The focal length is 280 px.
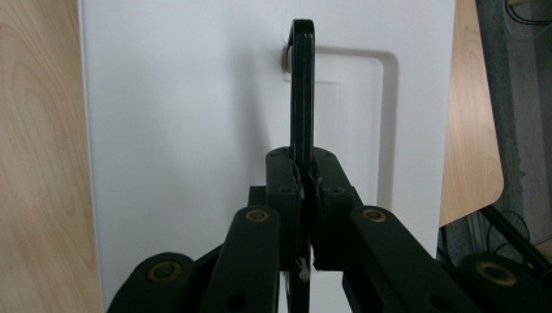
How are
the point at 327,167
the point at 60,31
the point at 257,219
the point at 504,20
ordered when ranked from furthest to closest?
1. the point at 504,20
2. the point at 60,31
3. the point at 327,167
4. the point at 257,219

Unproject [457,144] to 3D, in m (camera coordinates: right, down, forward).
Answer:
(0.224, -0.015, 0.346)

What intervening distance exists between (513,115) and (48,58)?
1571 millimetres

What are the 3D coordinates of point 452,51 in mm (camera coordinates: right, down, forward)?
(211, -125, 335)

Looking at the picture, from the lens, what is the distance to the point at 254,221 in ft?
0.233

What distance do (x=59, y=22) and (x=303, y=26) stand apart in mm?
232

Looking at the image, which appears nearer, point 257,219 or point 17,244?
point 257,219

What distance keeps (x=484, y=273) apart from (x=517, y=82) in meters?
1.563

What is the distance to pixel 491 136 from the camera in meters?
0.360

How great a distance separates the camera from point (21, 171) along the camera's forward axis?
22.2 centimetres

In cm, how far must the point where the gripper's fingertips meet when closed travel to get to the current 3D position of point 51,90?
22.6

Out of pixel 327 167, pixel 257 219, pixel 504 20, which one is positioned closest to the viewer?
pixel 257 219

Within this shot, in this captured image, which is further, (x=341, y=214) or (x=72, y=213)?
(x=72, y=213)

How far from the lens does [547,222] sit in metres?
1.357

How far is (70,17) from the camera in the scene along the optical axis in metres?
0.224

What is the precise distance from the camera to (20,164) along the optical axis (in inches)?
8.71

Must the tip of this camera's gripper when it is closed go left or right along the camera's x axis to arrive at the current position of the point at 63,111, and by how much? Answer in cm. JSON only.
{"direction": "left", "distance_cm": 18.0}

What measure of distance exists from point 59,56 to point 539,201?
1.825 m

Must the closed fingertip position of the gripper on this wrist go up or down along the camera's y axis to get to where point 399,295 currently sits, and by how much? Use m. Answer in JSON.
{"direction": "down", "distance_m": 0.017}

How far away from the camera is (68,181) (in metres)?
0.231

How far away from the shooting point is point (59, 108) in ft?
0.742

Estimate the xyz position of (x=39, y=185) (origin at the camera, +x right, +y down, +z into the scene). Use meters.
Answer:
(-0.190, 0.024, 0.226)

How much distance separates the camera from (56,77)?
0.224 meters

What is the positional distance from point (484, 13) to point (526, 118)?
1.628 ft

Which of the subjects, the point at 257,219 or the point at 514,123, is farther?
the point at 514,123

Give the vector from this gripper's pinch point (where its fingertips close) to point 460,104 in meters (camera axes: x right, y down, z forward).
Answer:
(0.217, -0.069, 0.231)

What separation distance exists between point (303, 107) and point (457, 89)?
331 millimetres
